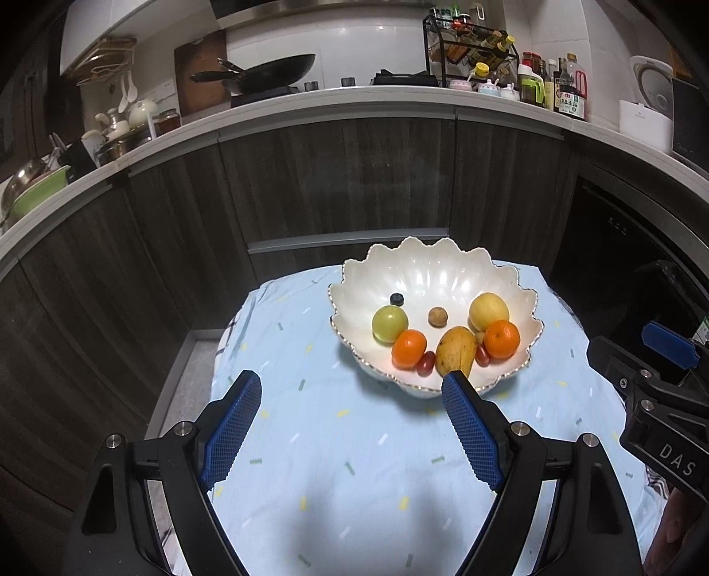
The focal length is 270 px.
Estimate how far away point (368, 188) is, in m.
0.64
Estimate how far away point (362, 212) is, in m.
0.68
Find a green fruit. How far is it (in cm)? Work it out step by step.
Pixel: (390, 321)
Edge pixels: (374, 337), (402, 309)
Span in the image = sqrt((402 - 374)^2 + (337 - 309)^2) = 40 px
True span: about 4.9 cm
Depth = focal length * true span / span in the image = 270 * 4.9 / 40 = 33.1 cm
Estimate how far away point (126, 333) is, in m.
0.61
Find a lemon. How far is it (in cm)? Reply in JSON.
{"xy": [488, 309], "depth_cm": 32.4}
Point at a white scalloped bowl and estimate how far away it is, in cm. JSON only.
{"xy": [439, 274], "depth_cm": 43.2}
